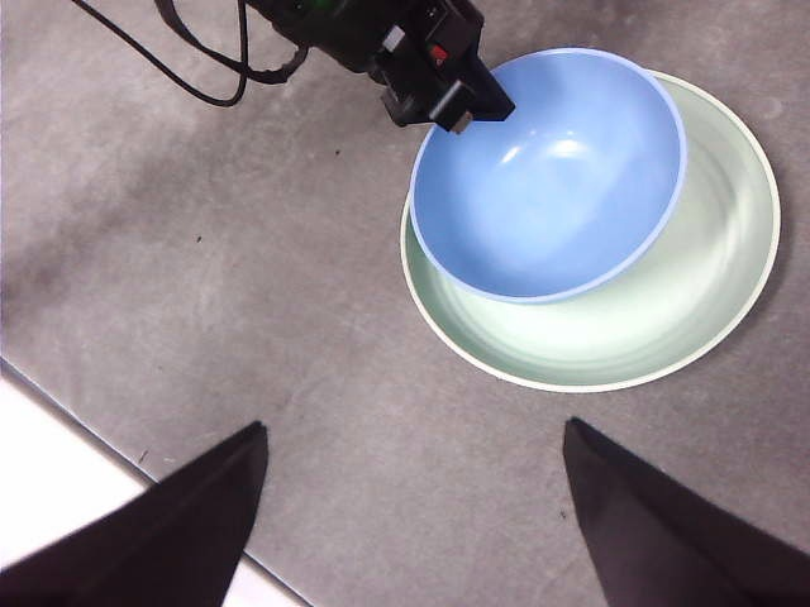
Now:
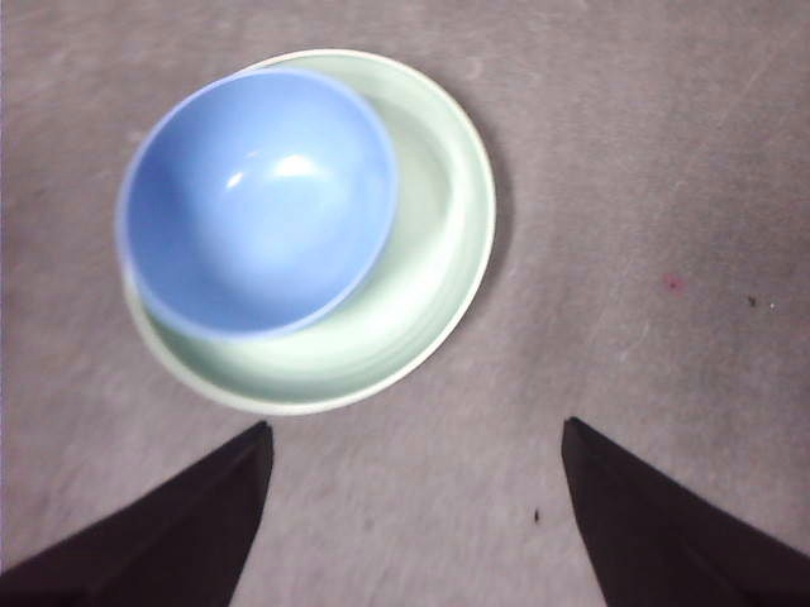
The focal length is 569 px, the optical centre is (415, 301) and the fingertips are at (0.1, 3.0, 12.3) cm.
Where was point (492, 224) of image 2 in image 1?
[771, 261]
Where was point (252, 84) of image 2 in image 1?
[556, 60]
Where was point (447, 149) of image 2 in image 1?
[732, 177]
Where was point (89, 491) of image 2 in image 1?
[324, 402]
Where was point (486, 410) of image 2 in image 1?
[712, 447]
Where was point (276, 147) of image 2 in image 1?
[561, 126]
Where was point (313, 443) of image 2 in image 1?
[526, 422]
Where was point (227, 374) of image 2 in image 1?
[454, 325]
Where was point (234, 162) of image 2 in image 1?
[516, 135]
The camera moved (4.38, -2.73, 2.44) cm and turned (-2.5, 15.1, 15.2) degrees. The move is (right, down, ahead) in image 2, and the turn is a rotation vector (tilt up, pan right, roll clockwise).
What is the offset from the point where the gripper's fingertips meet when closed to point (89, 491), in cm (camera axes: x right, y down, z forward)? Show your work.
In image 1: (324, 402)
Lens distortion: small
Without the rotation = (324, 402) rotated by (2.5, -15.1, -15.2) degrees = (192, 426)
Parallax in x = 192 - 89 = 103 px
Pixels from centre = 192 - 415 = -223 px
Depth = (focal length * move right - pixels from centre * move ahead) / parallax = (569 * 4.38 - (-223) * 2.44) / 103 = (2492.22 - (-544.12)) / 103 = 3036.34 / 103 = 29.5 cm
Right of the camera: about -16.8 cm
Down from the camera: about 9.7 cm
From the fingertips = (right, down, depth) - fingertips = (-16.8, 9.7, 29.5) - (0.1, 3.0, 12.3) = (-16.9, 6.7, 17.2) cm
Between the fingers? no
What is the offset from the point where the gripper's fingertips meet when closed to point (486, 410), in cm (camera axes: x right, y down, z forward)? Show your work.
In image 1: (712, 447)
Lens distortion: small
Without the rotation = (712, 447) rotated by (2.5, -15.1, -15.2) degrees = (562, 353)
Parallax in x = 562 - 486 = 76 px
Pixels from centre = 562 - 415 = 147 px
Depth = (focal length * move right - pixels from centre * move ahead) / parallax = (569 * 4.38 - 147 * 2.44) / 76 = (2492.22 - 358.68) / 76 = 2133.54 / 76 = 28.1 cm
Right of the camera = (x - centre x) * depth / focal length = (486 - 415) * 28.1 / 569 = 3.5 cm
Down from the camera = (y - centre y) * depth / focal length = (410 - 301) * 28.1 / 569 = 5.4 cm
From the fingertips = (right, down, depth) - fingertips = (3.5, 5.4, 28.1) - (0.1, 3.0, 12.3) = (3.4, 2.4, 15.8) cm
Between the fingers? no
